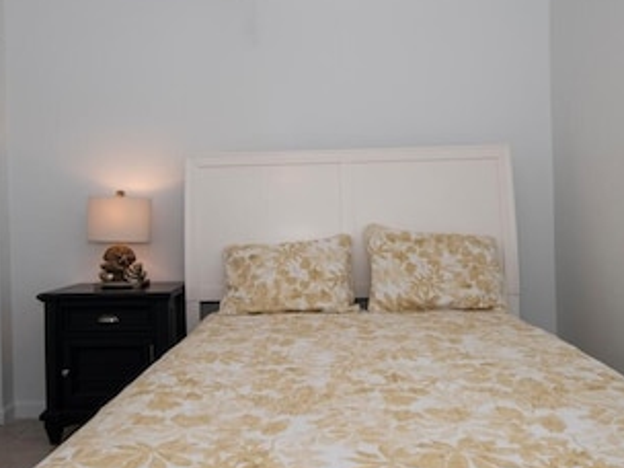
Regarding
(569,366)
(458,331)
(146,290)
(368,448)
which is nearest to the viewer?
(368,448)

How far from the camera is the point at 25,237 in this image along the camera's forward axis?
3180 millimetres

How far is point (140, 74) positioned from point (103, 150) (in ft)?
1.54

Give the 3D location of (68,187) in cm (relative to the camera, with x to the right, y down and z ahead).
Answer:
(-137, -26, 317)

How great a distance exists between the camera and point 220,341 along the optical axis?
2.04 m

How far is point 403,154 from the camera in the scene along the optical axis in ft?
9.67

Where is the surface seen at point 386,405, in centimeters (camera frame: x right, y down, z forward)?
(17, 39, 136)

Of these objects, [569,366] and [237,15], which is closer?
[569,366]

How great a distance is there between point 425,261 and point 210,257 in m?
1.09

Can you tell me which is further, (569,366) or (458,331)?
(458,331)

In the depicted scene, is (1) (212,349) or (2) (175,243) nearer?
(1) (212,349)

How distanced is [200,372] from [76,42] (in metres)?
2.30

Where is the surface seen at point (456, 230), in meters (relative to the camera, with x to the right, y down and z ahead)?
(0.71, -0.02, 2.92)

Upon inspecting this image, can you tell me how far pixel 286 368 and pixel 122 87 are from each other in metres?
2.12

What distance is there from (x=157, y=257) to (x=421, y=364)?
193cm

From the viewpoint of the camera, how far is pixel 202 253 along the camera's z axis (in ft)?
9.71

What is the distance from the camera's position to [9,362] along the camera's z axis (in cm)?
316

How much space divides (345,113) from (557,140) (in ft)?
3.65

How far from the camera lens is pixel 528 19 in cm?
310

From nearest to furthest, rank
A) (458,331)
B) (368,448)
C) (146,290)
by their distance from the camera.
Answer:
(368,448), (458,331), (146,290)

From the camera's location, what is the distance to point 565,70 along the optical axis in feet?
9.63

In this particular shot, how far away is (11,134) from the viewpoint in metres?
3.15

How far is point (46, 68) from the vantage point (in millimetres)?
3138
